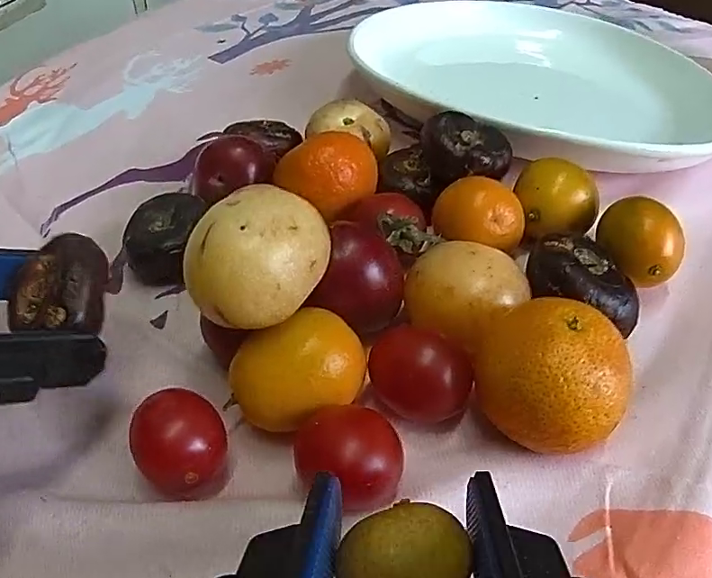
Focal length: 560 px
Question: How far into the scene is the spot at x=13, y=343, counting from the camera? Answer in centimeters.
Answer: It's roughly 12.9 cm from the lens.

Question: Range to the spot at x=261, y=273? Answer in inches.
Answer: It's 5.7 in away.

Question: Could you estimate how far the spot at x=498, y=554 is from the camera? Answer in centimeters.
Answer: It's about 8.3 cm away.

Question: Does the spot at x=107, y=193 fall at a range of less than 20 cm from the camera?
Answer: No.

